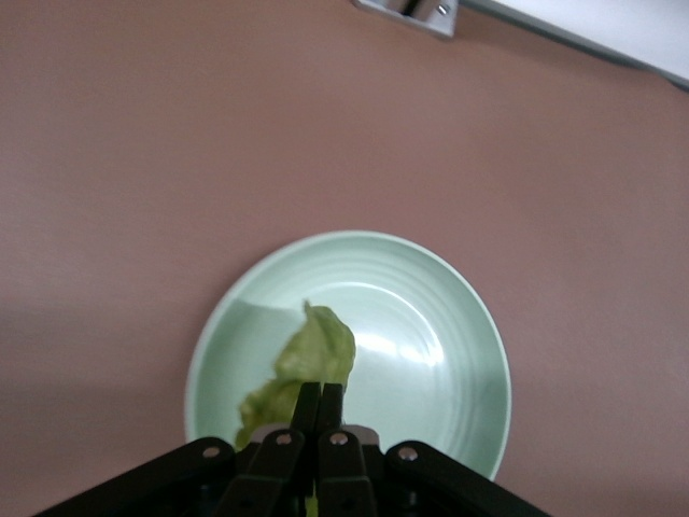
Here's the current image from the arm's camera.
**Question:** distance from camera to the lettuce at pixel [307, 360]?
A: 16.8 cm B: 9.6 cm
**Answer:** A: 16.8 cm

**Question:** From the camera, how far is the spot at pixel [525, 307]?
A: 148.4 cm B: 14.2 cm C: 31.1 cm D: 67.9 cm
**Answer:** C: 31.1 cm

**Question:** The spot at pixel [362, 178] nearer to the lens than the spot at pixel [235, 379]?
A: Yes B: No
**Answer:** B: No

**Question:** Measure the spot at pixel [644, 422] to the spot at pixel [207, 192], straight line.
A: 36.7 cm B: 9.3 cm C: 18.5 cm D: 4.7 cm
**Answer:** A: 36.7 cm

